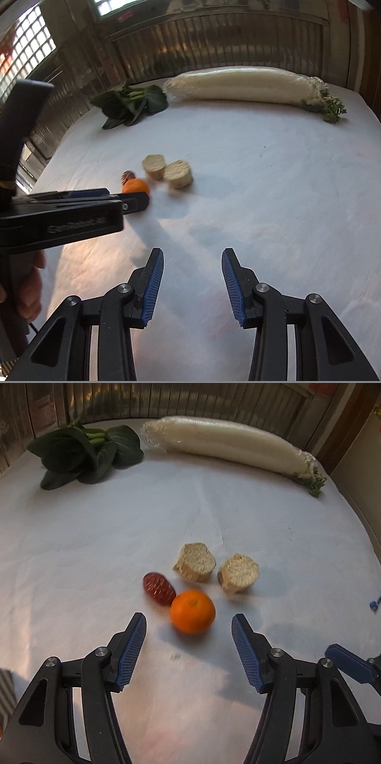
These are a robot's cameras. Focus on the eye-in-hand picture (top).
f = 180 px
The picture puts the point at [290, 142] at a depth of 21.5 cm.
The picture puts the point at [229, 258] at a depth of 10.1 cm.
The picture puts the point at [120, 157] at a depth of 27.6 cm.
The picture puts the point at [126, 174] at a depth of 22.2 cm.
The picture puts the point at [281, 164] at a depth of 19.6 cm.
